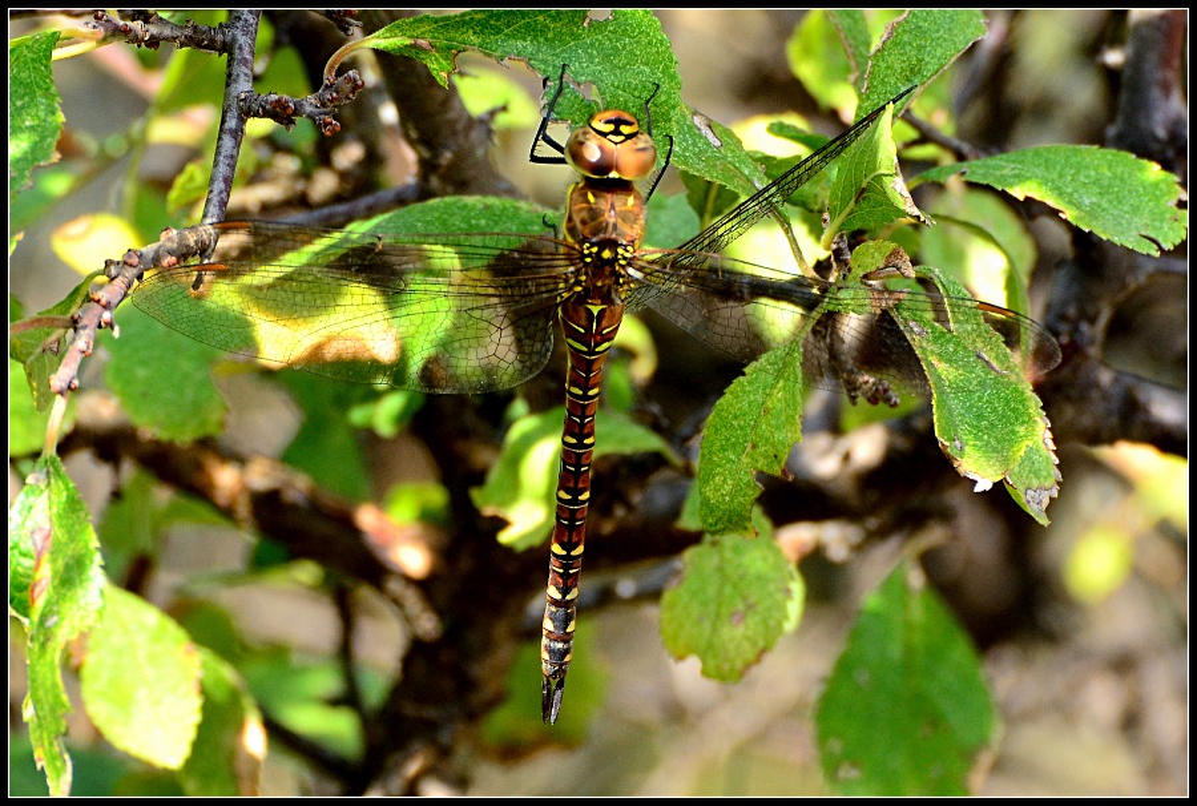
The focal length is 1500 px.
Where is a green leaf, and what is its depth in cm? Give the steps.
Location: (589, 60)
Edge pixels: (398, 20), (760, 172)
Size in pixels = sqrt((760 - 398)^2 + (172 - 20)^2) = 393 px
Actual size ≈ 3.5 cm
Distance = focal length * actual size / size in pixels = 1500 * 3.5 / 393 = 13.4 cm
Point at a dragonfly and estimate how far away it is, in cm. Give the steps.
Location: (537, 297)
Edge pixels: (132, 297), (1050, 337)
Size in pixels = sqrt((1050 - 132)^2 + (337 - 297)^2) = 919 px
Actual size ≈ 9.6 cm
Distance = focal length * actual size / size in pixels = 1500 * 9.6 / 919 = 15.7 cm
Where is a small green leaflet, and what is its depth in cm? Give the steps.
Location: (51, 601)
Edge pixels: (51, 455), (51, 793)
Size in pixels = 793 - 455 = 338 px
Actual size ≈ 3.0 cm
Distance = focal length * actual size / size in pixels = 1500 * 3.0 / 338 = 13.3 cm
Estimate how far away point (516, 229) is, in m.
0.152
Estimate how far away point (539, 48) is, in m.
0.132
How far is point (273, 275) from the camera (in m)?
0.148
